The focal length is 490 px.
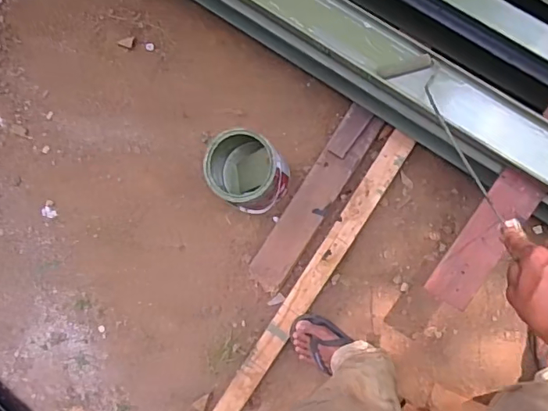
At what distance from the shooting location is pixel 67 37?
1436mm

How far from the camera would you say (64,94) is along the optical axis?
55.67 inches

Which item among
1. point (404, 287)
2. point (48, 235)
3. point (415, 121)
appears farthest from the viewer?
point (48, 235)

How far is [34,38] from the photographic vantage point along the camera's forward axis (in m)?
1.452

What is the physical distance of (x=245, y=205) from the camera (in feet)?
3.809

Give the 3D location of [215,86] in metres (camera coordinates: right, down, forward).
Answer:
(-0.155, -0.316, 1.301)

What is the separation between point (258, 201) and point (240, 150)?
0.527 feet

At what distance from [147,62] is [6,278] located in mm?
727

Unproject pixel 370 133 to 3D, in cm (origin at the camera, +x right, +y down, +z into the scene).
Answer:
(23.5, -17.7, 120.2)

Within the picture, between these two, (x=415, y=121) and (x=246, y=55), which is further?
(x=246, y=55)

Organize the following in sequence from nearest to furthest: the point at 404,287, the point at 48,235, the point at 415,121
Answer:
1. the point at 415,121
2. the point at 404,287
3. the point at 48,235

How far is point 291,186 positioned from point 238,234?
0.615 ft

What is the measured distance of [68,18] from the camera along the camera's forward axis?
144.6 centimetres

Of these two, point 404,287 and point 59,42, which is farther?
point 59,42

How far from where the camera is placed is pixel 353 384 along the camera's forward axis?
34.36 inches

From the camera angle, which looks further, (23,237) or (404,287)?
(23,237)

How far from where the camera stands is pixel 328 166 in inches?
47.79

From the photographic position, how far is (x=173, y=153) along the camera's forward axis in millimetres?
1324

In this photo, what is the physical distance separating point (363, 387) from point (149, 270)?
2.225 ft

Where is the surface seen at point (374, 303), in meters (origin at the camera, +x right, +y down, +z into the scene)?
(0.249, 0.244, 1.225)

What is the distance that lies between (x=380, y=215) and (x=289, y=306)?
320 millimetres

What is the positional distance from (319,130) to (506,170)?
0.471 meters

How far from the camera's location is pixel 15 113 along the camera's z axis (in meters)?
1.433
